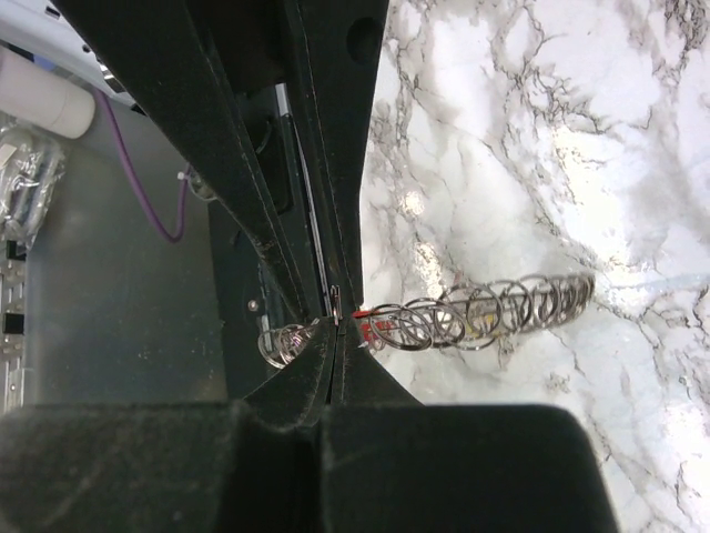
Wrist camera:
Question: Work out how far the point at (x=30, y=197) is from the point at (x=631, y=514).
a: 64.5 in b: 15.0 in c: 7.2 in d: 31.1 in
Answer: d

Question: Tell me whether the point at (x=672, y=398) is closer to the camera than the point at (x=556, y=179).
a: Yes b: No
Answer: a

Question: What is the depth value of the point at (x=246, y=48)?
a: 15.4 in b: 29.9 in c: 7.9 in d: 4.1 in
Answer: d

